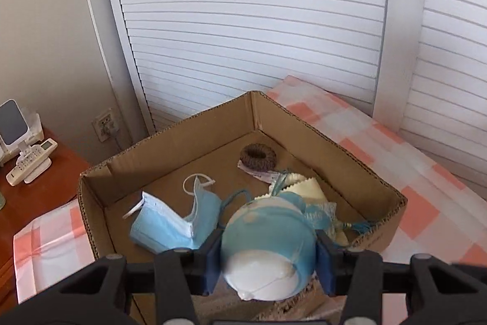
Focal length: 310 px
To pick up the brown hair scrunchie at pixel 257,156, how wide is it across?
I'd estimate 4.2 centimeters.

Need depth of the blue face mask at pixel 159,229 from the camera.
Around 27.4 centimeters.

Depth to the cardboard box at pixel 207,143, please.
Somewhere near 39.1 centimeters.

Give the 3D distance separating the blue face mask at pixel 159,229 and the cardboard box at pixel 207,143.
14.8 centimeters

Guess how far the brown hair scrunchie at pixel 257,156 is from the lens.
I'd say 37.9 centimeters.

